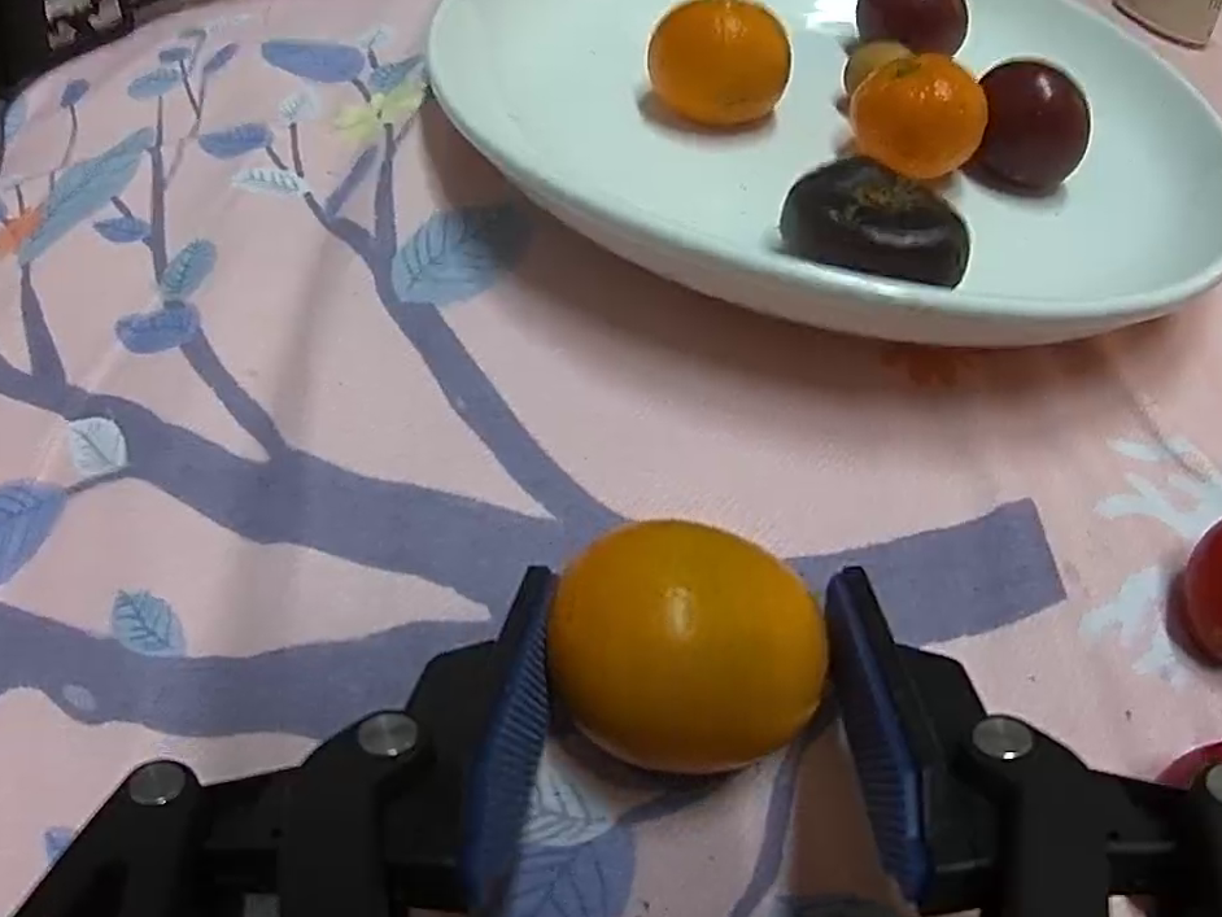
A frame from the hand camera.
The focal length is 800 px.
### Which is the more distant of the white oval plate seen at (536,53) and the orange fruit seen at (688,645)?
white oval plate

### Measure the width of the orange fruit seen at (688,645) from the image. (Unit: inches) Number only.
1.5

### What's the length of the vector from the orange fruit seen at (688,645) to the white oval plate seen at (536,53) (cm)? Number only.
20.1

